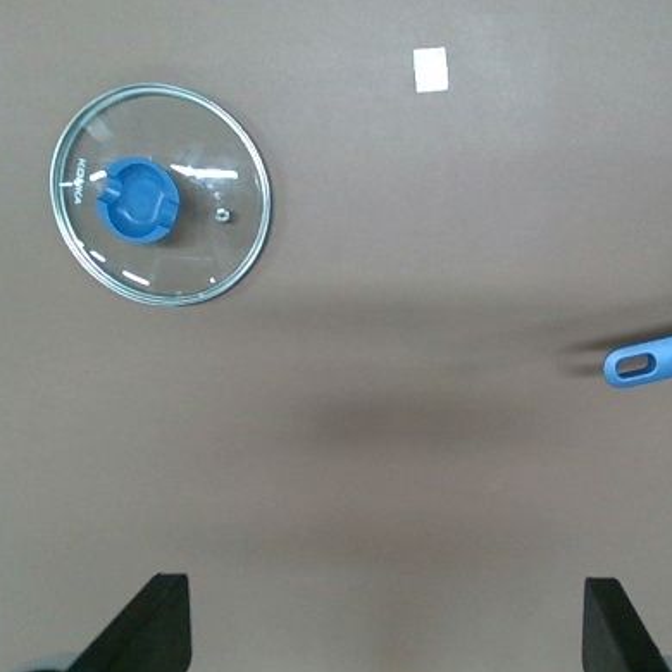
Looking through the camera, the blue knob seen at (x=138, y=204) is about 48.5 centimeters away.
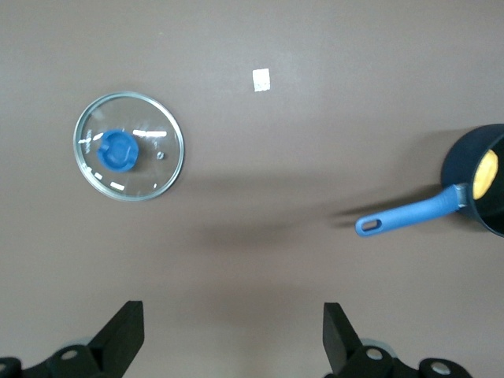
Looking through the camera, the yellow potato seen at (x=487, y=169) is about 46.0 centimeters away.
